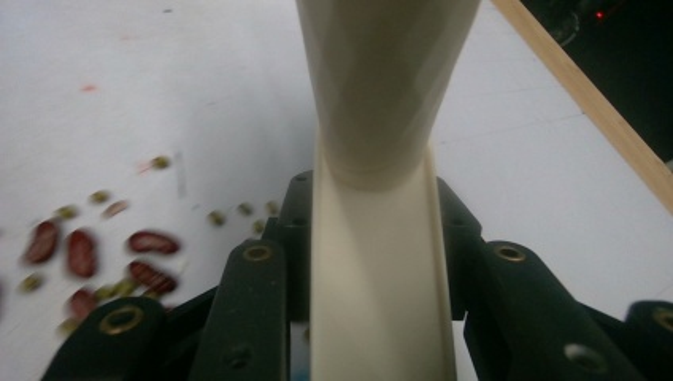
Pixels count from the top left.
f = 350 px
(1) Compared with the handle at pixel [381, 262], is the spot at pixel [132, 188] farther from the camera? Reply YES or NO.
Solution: YES
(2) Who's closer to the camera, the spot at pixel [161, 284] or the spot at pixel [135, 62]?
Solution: spot at pixel [161, 284]
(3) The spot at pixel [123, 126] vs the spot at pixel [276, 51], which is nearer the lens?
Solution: spot at pixel [123, 126]
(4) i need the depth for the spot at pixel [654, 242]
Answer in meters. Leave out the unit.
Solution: 0.211
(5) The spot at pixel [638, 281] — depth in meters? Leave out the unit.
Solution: 0.189
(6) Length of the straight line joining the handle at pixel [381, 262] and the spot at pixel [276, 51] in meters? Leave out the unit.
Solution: 0.150
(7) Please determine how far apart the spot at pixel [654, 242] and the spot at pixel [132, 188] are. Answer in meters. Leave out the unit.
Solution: 0.286
